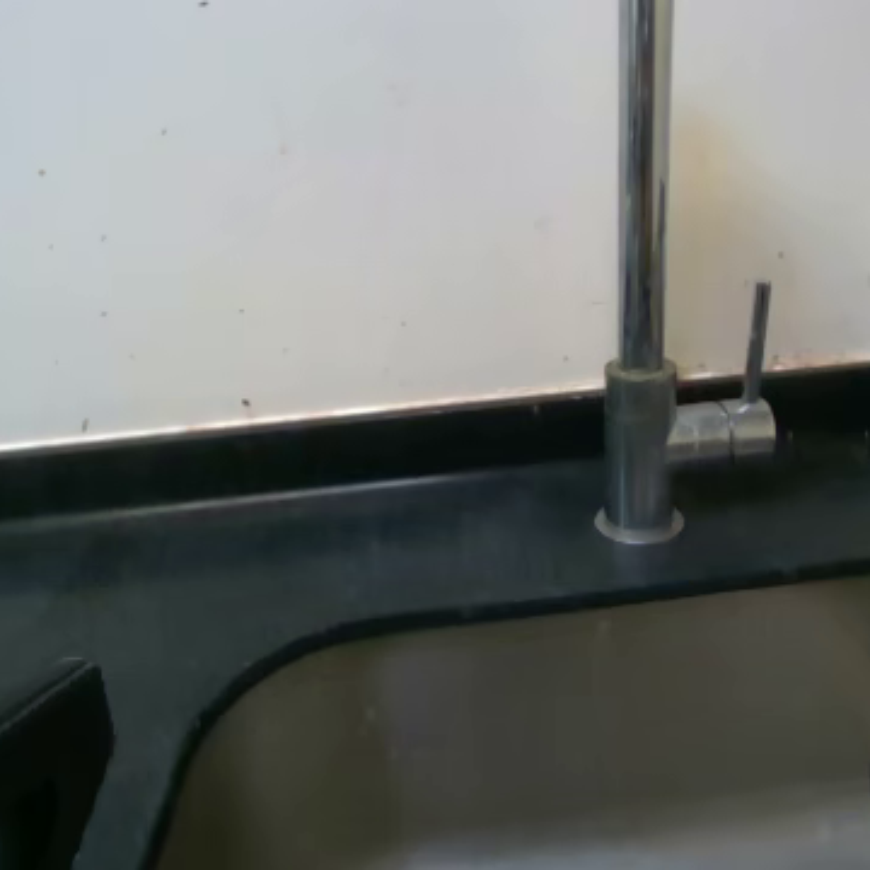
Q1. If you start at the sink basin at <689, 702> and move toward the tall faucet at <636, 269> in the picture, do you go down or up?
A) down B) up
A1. B

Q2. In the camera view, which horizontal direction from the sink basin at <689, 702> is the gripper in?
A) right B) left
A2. B

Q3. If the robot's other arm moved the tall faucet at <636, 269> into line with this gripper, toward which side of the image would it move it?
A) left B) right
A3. A

